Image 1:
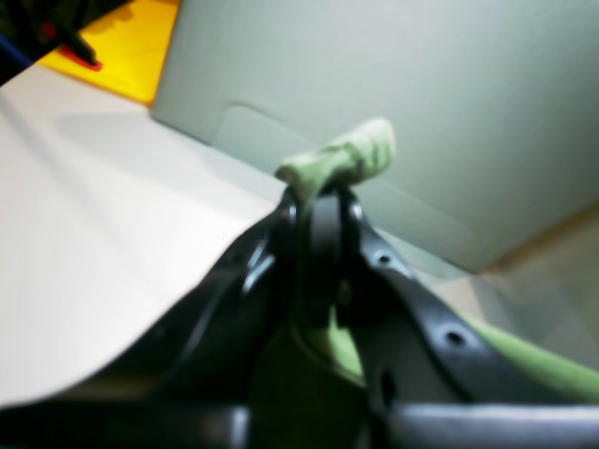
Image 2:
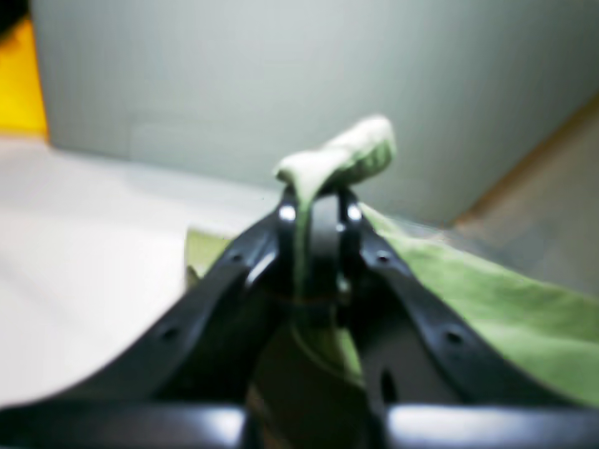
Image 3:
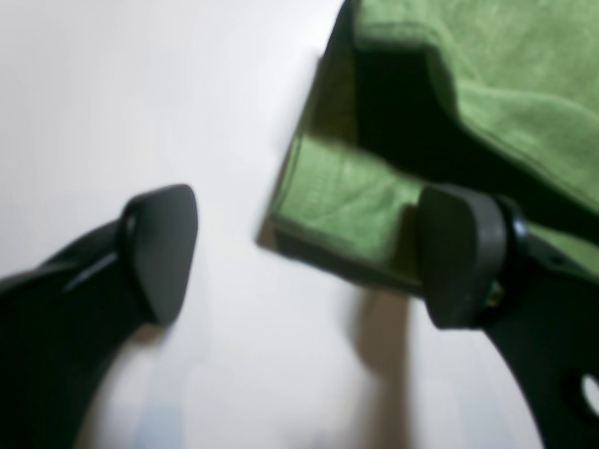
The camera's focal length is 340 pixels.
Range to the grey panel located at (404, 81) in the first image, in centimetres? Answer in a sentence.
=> The grey panel located at (404, 81) in the first image is at a depth of 46.6 centimetres.
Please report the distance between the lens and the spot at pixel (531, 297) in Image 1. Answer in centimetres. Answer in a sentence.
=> The distance between the lens and the spot at pixel (531, 297) in Image 1 is 74.2 centimetres.
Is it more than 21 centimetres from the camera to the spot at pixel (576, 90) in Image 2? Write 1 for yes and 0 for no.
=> 1
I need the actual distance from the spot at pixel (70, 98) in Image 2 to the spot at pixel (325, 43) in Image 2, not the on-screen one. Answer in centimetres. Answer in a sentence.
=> Going straight from the spot at pixel (70, 98) in Image 2 to the spot at pixel (325, 43) in Image 2 covers 33.7 centimetres.
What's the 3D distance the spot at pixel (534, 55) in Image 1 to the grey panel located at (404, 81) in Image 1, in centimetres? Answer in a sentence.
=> From the spot at pixel (534, 55) in Image 1 to the grey panel located at (404, 81) in Image 1 it is 16.1 centimetres.
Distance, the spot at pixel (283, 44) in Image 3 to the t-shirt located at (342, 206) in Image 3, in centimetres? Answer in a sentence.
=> The Euclidean distance from the spot at pixel (283, 44) in Image 3 to the t-shirt located at (342, 206) in Image 3 measures 6.0 centimetres.
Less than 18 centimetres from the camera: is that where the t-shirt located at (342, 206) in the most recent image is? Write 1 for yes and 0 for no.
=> 1
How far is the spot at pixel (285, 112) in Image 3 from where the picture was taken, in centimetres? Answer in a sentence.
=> The depth of the spot at pixel (285, 112) in Image 3 is 11.9 centimetres.
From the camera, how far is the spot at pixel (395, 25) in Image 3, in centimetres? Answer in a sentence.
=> From the lens, the spot at pixel (395, 25) in Image 3 is about 9.0 centimetres away.
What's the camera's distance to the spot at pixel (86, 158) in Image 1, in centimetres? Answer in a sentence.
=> The camera sees the spot at pixel (86, 158) in Image 1 at a depth of 45.8 centimetres.
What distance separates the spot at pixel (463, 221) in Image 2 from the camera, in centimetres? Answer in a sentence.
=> Relative to the camera, the spot at pixel (463, 221) in Image 2 sits at a depth of 78.3 centimetres.
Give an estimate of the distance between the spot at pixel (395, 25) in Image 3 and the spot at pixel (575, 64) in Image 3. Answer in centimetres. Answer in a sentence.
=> The spot at pixel (575, 64) in Image 3 lies at a distance from the spot at pixel (395, 25) in Image 3 of about 10.1 centimetres.
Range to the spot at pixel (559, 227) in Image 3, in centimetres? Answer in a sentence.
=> The camera sees the spot at pixel (559, 227) in Image 3 at a depth of 13.5 centimetres.
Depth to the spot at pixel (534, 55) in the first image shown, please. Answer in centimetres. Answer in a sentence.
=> Along the camera's viewing axis, the spot at pixel (534, 55) in the first image shown is 41.8 centimetres out.
